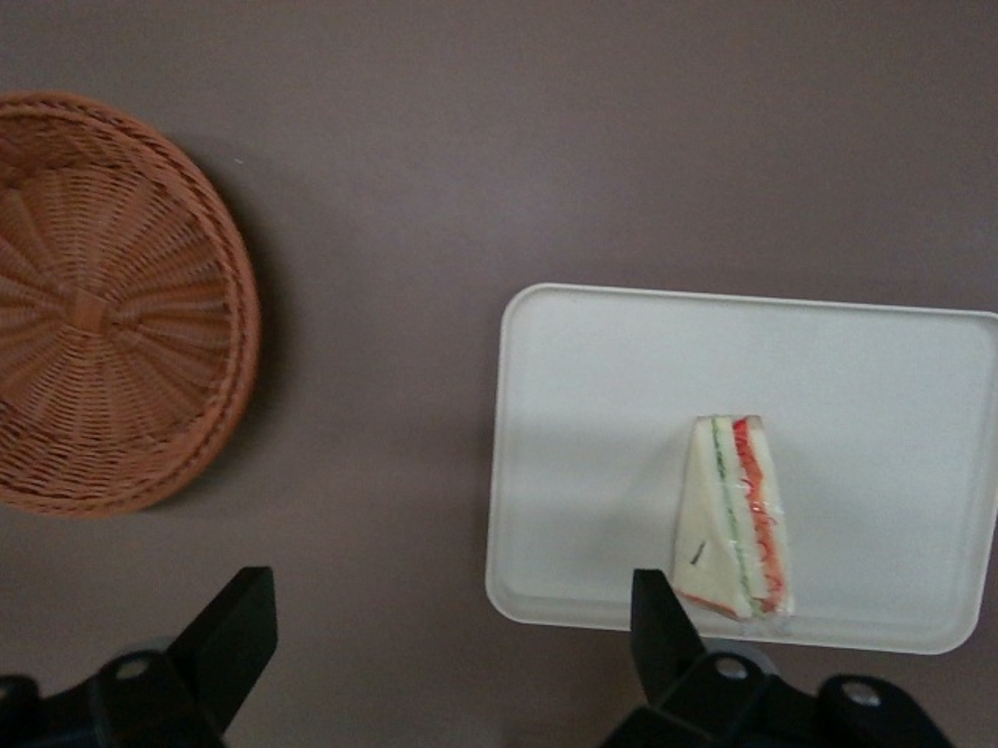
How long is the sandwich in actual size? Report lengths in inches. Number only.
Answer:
5.6
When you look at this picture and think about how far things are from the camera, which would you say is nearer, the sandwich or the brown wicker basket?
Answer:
sandwich
